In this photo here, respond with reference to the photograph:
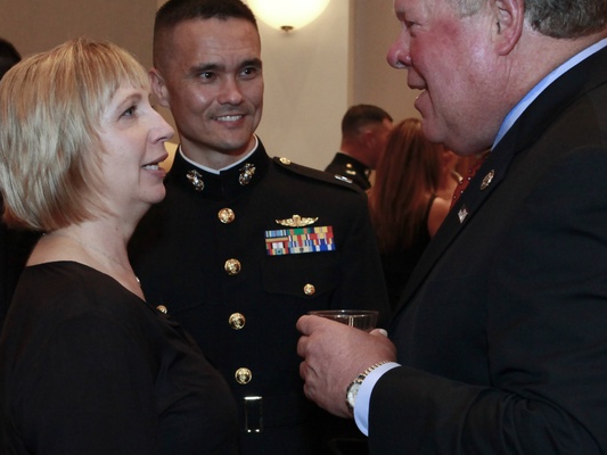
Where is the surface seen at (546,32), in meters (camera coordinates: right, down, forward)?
(0.34, -0.27, 1.53)

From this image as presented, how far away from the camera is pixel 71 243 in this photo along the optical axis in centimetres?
175

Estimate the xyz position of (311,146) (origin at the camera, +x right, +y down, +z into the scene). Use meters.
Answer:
(0.05, -0.52, 7.03)

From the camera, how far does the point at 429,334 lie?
1527 mm

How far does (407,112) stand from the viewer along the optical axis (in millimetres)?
7523

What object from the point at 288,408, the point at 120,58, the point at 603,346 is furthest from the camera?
the point at 288,408

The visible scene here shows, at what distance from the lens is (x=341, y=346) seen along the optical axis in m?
1.58

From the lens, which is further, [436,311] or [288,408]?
[288,408]

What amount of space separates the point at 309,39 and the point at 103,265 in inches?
214

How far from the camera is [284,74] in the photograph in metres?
7.01

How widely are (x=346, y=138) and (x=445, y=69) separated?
4.82 m

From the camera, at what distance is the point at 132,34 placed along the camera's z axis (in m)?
7.62

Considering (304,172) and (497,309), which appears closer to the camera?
(497,309)

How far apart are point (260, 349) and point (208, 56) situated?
2.13ft

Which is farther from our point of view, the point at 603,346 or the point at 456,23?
the point at 456,23

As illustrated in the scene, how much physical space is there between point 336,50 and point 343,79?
0.62 ft

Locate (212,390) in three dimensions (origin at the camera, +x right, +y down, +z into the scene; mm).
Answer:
(-145, 260, 1748)

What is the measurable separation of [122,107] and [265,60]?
5279 mm

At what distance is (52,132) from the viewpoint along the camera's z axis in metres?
1.73

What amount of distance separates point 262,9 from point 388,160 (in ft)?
7.88

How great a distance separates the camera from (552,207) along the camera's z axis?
1329 millimetres

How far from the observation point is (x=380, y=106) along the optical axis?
295 inches

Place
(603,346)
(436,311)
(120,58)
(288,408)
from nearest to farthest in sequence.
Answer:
(603,346)
(436,311)
(120,58)
(288,408)
